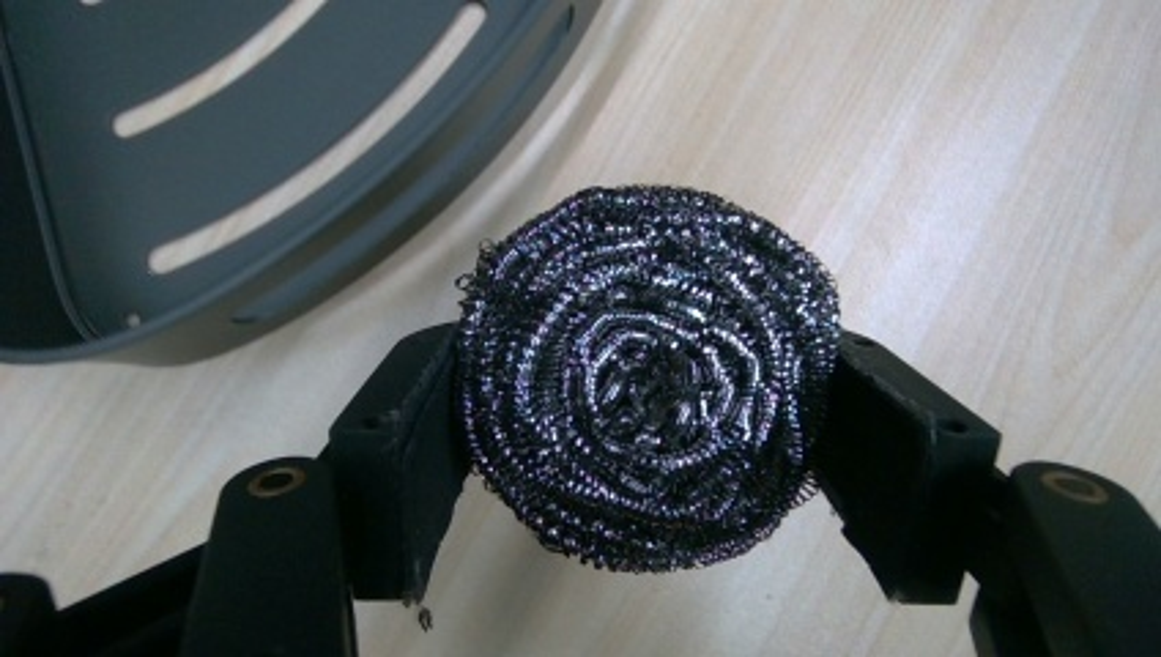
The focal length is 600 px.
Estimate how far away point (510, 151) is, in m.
0.17
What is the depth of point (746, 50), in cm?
17.2
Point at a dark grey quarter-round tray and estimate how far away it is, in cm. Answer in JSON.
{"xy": [108, 192], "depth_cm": 16.5}
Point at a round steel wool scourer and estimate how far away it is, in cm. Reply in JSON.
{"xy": [650, 321], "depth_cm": 7.2}
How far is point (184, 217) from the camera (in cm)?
16.5
